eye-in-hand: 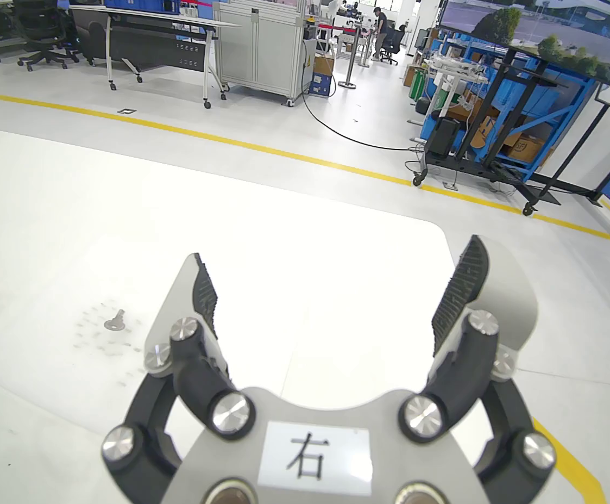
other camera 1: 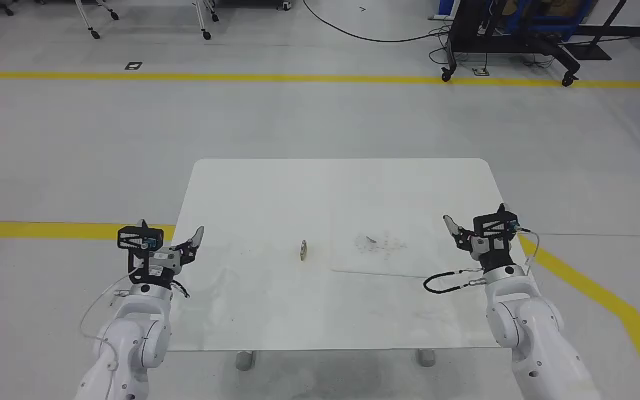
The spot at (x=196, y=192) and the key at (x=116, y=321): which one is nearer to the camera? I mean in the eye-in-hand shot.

the key at (x=116, y=321)

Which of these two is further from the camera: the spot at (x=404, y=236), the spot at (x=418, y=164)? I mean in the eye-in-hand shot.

the spot at (x=418, y=164)

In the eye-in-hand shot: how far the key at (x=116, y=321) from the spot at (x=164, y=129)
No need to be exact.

about 2.3 meters

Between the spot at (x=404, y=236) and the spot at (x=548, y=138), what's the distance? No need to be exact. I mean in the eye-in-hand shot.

about 2.6 meters

